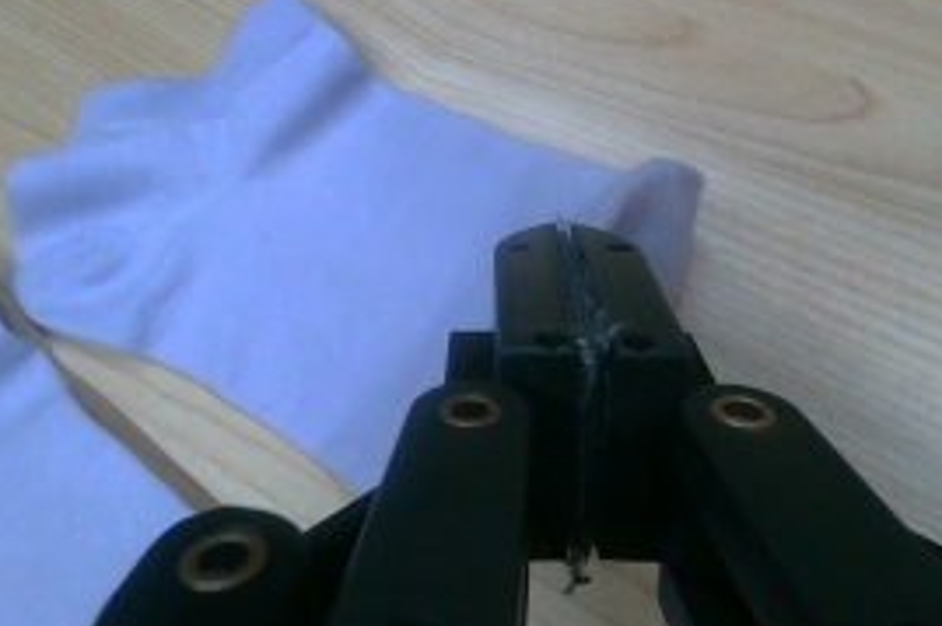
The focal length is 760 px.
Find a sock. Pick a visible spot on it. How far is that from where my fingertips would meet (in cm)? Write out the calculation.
Where the fingertips would meet: pixel (545, 316), depth ~ 11.2 cm
Sock: pixel (267, 211), depth ~ 17.4 cm
Forward = object depth - fingertip depth = 17.4 - 11.2 = 6.2 cm
Right of the fingertips ~ -5.8 cm
Down from the fingertips ~ -2.0 cm
Distance = sqrt(forward**2 + right**2 + down**2) = sqrt(6.2**2 + (-5.8)**2 + (-2.0)**2) = 8.7 cm
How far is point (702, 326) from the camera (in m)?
0.152
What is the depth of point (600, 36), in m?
0.182
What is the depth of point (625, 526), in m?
0.080
